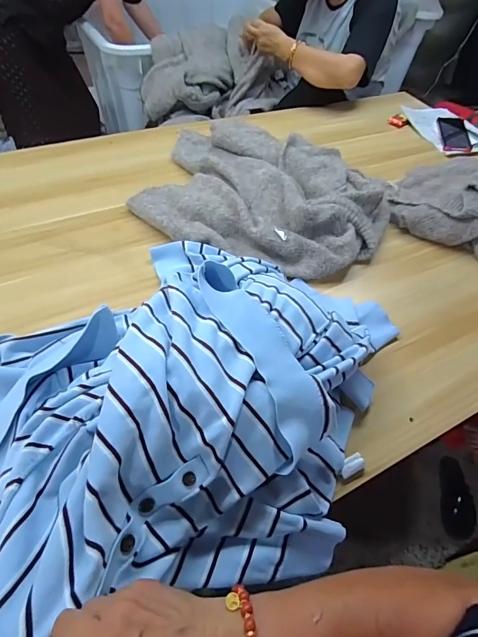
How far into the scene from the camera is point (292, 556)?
0.412 metres

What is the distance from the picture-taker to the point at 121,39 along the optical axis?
1311 mm

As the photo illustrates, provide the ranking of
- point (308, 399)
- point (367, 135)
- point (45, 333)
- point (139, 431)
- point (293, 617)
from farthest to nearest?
point (367, 135) → point (45, 333) → point (308, 399) → point (139, 431) → point (293, 617)

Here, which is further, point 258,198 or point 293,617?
point 258,198

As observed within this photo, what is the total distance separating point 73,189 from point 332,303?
0.648 m

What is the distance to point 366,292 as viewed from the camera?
0.696 metres

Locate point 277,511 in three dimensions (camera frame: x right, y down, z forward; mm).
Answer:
(43, 216, 404)

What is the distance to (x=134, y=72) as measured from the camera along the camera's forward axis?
127.5cm

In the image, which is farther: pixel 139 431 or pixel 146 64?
pixel 146 64

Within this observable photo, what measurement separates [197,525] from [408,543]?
0.961m

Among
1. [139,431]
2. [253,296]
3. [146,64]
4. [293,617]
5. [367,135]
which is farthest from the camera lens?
[146,64]

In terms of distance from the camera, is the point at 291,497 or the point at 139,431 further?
the point at 291,497

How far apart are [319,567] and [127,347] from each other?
33.7 cm

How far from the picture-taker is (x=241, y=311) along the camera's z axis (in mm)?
442

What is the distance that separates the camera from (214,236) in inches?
27.04

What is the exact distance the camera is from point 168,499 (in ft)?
1.215

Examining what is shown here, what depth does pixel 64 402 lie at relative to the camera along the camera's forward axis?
40.0 cm

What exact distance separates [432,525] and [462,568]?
11.5 cm

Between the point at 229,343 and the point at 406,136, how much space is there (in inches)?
40.34

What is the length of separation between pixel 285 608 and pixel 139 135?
3.379 feet

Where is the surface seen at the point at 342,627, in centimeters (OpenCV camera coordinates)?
(7.3, 21.9, 25.6)

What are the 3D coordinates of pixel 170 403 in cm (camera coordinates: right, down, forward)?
(-7.0, 8.8, 37.2)

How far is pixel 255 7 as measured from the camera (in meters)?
1.775
